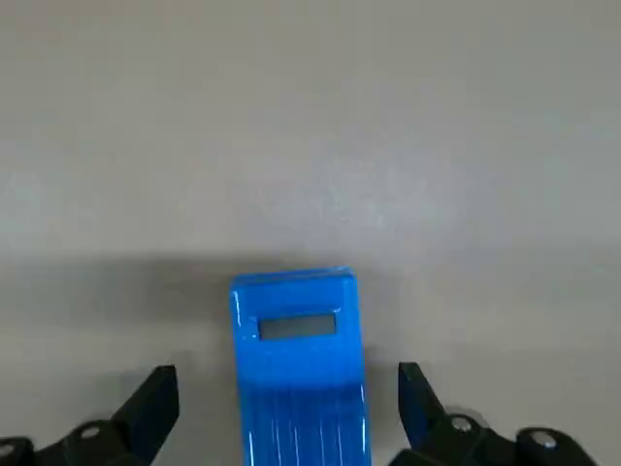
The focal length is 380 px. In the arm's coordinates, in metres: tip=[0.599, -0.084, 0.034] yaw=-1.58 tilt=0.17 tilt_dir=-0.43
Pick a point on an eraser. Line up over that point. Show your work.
Eraser: at (298, 365)
Where the gripper would land: (291, 366)
Error right in the image ≈ 0.003 m
Error up in the image ≈ 0.003 m
Image right, in the arm's axes = (cos(yaw), sin(yaw)) = (cos(-1.58), sin(-1.58)) = (-0.009, -1.000)
Image up, in the arm's axes = (-sin(yaw), cos(yaw)) = (1.000, -0.009)
Move = error right * image right + error up * image up = 0.003 * (-0.009, -1.000) + 0.003 * (1.000, -0.009) = (0.003, -0.003) m
Target = tip + move = (0.599, -0.084) + (0.003, -0.003) = (0.602, -0.087) m
Length of the move = sqrt(0.003^2 + (-0.003)^2) = 0.004 m
Lined up to begin with (within 0.02 m)? 0.004 < 0.02, so yes
